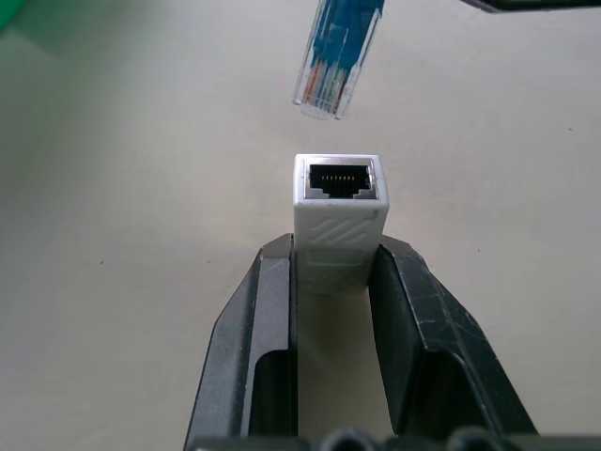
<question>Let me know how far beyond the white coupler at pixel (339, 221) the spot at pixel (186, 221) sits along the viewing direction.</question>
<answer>35 mm.</answer>
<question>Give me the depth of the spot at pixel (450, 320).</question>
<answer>65 mm.</answer>
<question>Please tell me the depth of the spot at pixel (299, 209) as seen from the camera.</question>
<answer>81 mm.</answer>
